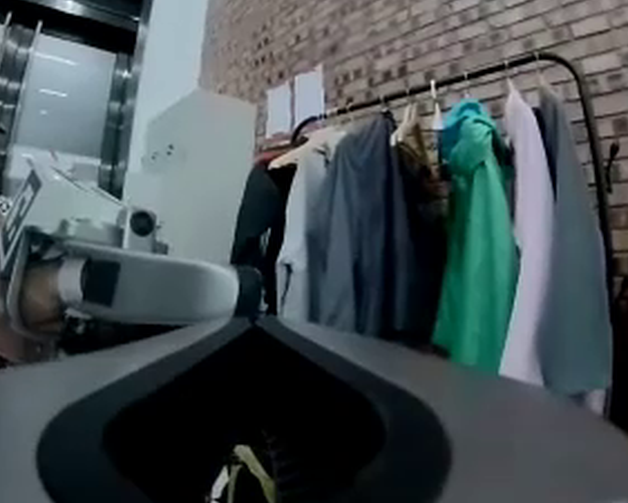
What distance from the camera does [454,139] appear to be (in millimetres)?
672

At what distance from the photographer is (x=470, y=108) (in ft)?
2.18

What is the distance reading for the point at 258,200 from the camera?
905 mm

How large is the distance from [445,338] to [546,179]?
0.38 metres

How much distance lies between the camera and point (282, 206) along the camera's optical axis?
0.91m

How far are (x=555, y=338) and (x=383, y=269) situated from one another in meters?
0.38

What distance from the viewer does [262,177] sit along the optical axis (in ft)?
2.96

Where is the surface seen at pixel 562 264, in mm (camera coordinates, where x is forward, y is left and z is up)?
(537, -420, -43)

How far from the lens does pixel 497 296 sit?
0.63 m

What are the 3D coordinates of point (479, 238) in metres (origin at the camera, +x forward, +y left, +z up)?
(0.647, -0.321, 0.015)

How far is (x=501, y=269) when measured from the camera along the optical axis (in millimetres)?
618

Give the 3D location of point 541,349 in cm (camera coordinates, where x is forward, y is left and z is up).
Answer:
(56.8, -39.6, -18.8)

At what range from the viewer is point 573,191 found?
51.6 centimetres

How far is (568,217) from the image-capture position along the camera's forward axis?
52.3cm
